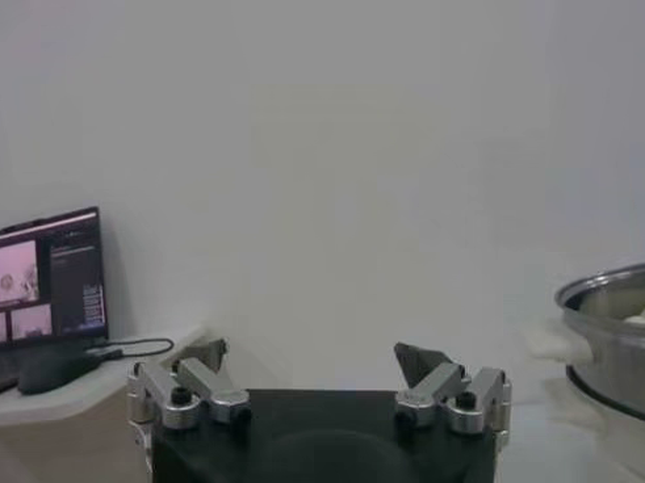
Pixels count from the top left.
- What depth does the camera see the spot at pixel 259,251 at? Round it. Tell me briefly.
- Depth: 78cm.
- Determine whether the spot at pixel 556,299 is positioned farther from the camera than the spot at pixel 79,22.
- No
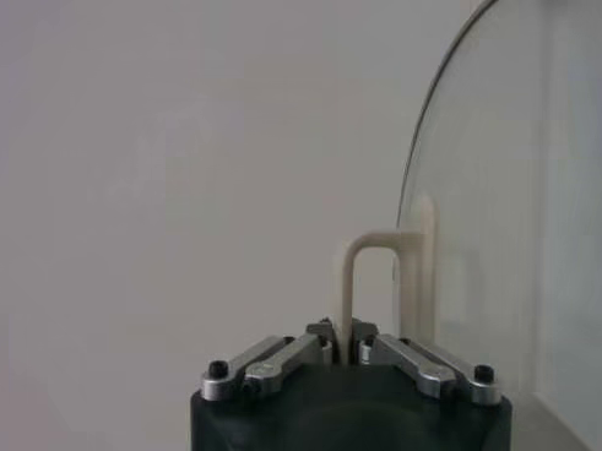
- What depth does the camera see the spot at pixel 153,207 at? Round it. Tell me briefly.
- Depth: 62cm.
